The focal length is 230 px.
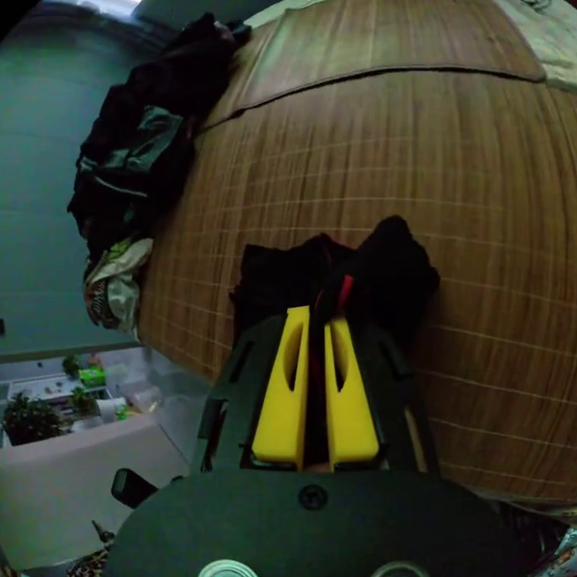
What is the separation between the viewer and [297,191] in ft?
1.292

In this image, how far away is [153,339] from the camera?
66.6 centimetres

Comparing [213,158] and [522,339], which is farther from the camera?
[213,158]

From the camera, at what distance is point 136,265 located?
71.0cm

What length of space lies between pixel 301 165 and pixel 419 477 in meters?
0.447

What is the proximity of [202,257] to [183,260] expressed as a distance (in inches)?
3.36

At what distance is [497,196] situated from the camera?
215 mm

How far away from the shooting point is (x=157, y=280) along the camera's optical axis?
67.1 cm

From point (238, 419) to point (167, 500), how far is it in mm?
32

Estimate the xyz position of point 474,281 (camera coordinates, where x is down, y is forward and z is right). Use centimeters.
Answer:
(-1.6, 22.9, 22.5)

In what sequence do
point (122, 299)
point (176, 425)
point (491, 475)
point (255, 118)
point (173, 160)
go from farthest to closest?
point (176, 425) > point (122, 299) > point (173, 160) > point (255, 118) > point (491, 475)

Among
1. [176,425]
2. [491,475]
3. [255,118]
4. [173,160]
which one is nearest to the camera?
[491,475]

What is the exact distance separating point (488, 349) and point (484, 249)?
0.126m

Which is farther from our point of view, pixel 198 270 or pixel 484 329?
pixel 198 270

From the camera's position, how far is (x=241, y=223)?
466 mm

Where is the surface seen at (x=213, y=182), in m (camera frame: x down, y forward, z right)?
(-0.263, 0.542, -0.189)

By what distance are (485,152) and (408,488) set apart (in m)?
0.390

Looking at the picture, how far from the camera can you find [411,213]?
0.924ft

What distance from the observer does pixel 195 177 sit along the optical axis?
595mm

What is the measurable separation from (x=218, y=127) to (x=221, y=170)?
6.62 inches

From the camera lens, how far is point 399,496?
0.035m

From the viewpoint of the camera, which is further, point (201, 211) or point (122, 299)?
point (122, 299)

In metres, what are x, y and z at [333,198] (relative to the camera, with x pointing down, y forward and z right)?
(-0.144, 0.352, 0.068)
